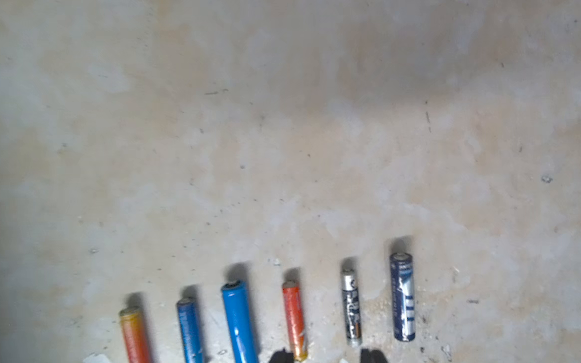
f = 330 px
how far away is the spot at x=307, y=131 from the camera in this shot
Answer:
19.4 cm
Tell me the distance from the viewpoint to the spot at x=424, y=43.
Answer:
19.2 cm
Checking: how far is the spot at x=66, y=178 from the spot at x=424, y=43?
Answer:
21.4 cm
From the camera, how far is the spot at x=8, y=44?
Answer:
18.4 cm
I want to know how far the spot at x=4, y=272 is from the camera.
Answer:
19.5 cm
Estimate the distance from the camera to the spot at x=66, y=178.
Answer:
19.2 cm
